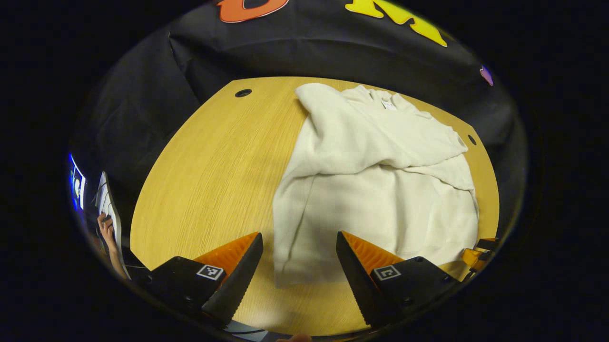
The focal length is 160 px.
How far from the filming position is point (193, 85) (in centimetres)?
36.3

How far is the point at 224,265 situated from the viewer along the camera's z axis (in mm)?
68
